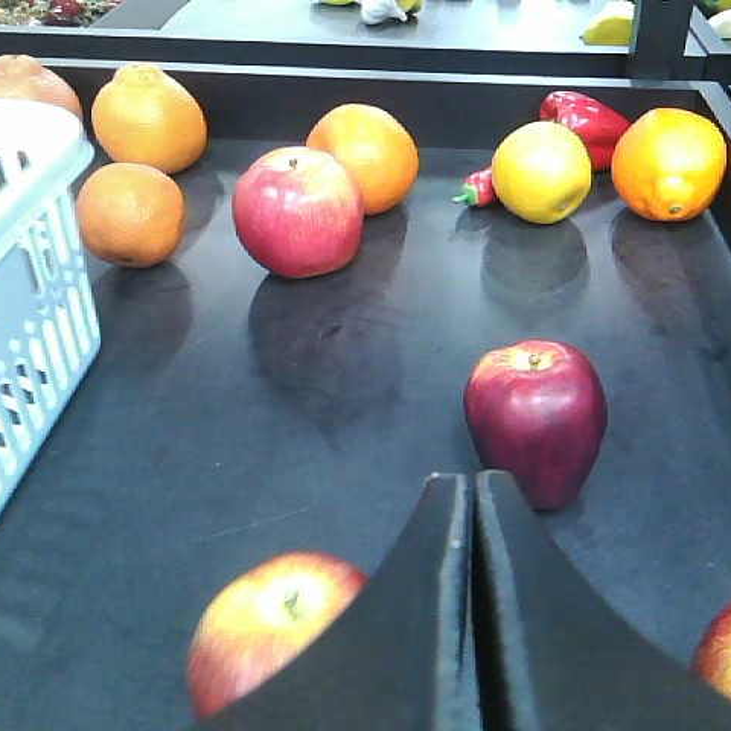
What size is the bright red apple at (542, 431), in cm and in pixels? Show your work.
Real size ~ 8.8 cm
Endpoints: (515, 344), (565, 504)
Size in pixels = sqrt((565 - 515)**2 + (504 - 344)**2) = 168 px
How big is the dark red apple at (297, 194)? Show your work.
Real size ~ 9.9 cm
Endpoints: (297, 146), (297, 277)
Size in pixels = 277 - 146 = 131 px
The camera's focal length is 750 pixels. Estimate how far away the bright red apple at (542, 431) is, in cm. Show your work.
Depth = focal length * real size / size in pixels = 750 * 8.8 / 168 = 39.3 cm
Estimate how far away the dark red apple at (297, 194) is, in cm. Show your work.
Depth = focal length * real size / size in pixels = 750 * 9.9 / 131 = 56.7 cm
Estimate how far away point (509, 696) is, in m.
0.07
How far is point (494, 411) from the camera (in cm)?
37.2
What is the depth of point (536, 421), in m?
0.36
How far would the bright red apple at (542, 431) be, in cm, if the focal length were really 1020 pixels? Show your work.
Depth = focal length * real size / size in pixels = 1020 * 8.8 / 168 = 53.4 cm
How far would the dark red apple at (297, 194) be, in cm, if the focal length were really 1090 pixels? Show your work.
Depth = focal length * real size / size in pixels = 1090 * 9.9 / 131 = 82.4 cm
